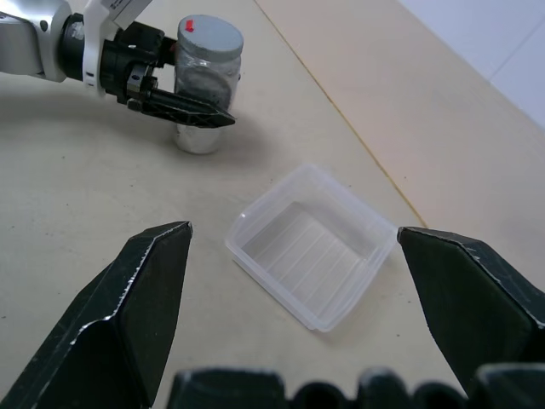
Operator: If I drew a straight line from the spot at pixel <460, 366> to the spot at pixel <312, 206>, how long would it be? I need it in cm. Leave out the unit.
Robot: 22.9
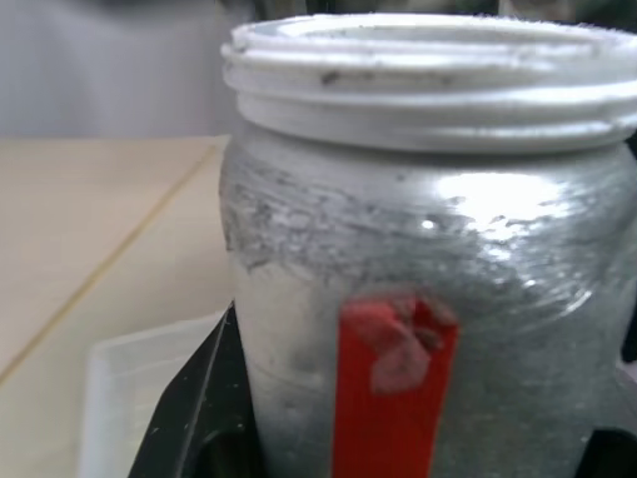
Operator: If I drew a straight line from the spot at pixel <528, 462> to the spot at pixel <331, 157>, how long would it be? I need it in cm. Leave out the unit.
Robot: 4.2
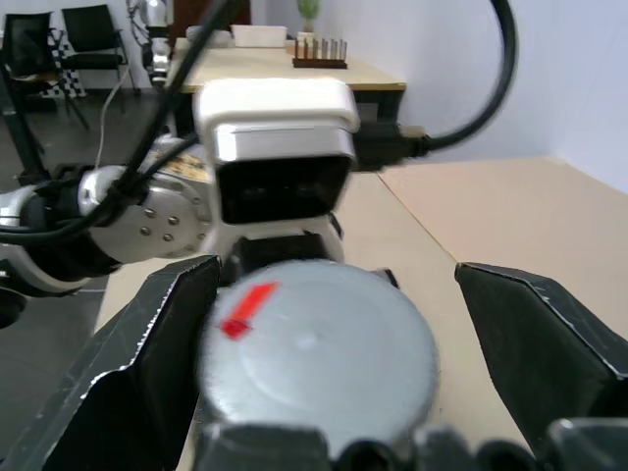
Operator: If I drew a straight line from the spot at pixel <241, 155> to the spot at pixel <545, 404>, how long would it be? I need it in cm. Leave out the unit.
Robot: 8.9
